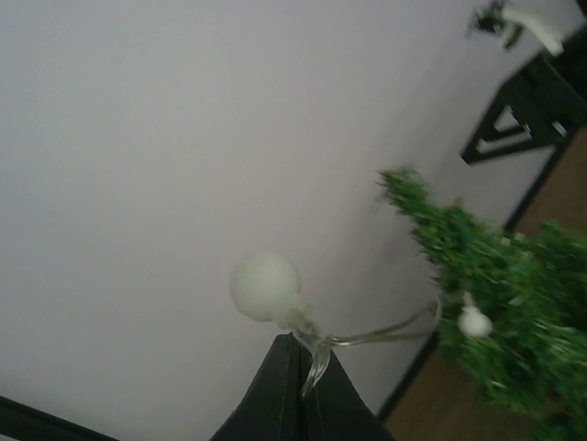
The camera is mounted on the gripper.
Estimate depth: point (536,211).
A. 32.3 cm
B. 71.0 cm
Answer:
B. 71.0 cm
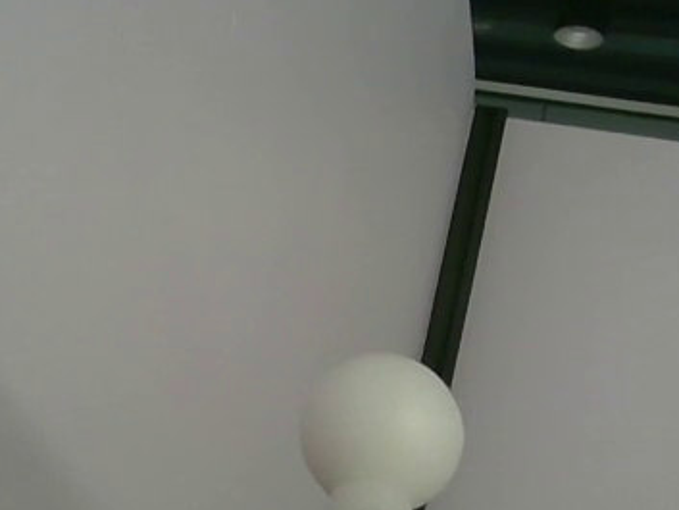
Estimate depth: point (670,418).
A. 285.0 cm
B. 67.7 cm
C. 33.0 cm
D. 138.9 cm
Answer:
B. 67.7 cm
